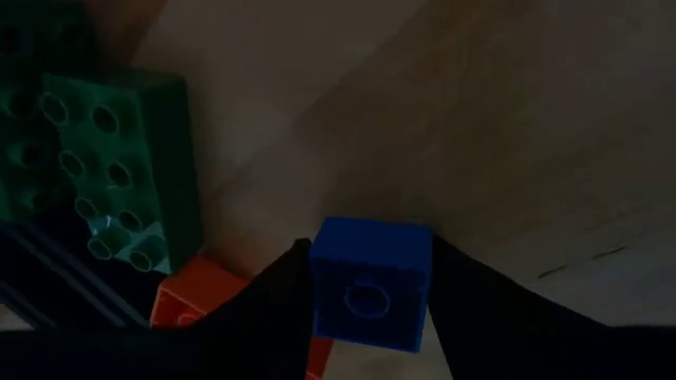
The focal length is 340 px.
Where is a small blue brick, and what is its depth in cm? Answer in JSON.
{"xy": [370, 284], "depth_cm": 8.8}
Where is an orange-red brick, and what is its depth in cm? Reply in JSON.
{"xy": [195, 307], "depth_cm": 11.4}
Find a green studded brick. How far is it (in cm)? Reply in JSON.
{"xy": [100, 170], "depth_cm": 10.2}
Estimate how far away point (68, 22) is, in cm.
9.6
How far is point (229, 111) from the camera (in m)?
0.103
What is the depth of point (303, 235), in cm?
11.9
